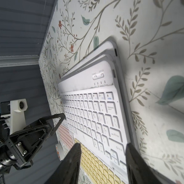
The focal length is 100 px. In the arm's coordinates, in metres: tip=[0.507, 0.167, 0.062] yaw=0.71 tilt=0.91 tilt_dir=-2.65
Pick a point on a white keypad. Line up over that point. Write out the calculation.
White keypad: at (93, 114)
Going straight down, the gripper lands at: (134, 129)
Gap right in the picture ≈ -0.074 m
Gap up in the picture ≈ -0.011 m, after correcting for the viewing angle (in raw pixels, the point is above the landing spot)
Picture right, in the arm's axes = (cos(yaw), sin(yaw)) = (cos(0.71), sin(0.71)) = (0.758, 0.652)
Picture up, in the arm's axes = (-sin(yaw), cos(yaw)) = (-0.652, 0.758)
Move = gap right * picture right + gap up * picture up = -0.074 * (0.758, 0.652) + (-0.011) * (-0.652, 0.758) = (-0.049, -0.057) m
Target = tip + move = (0.507, 0.167) + (-0.049, -0.057) = (0.458, 0.110) m
Distance to move = sqrt((-0.049)^2 + (-0.057)^2) = 0.075 m
Lined up before moving (within 0.02 m)? 0.075 >= 0.02, so no
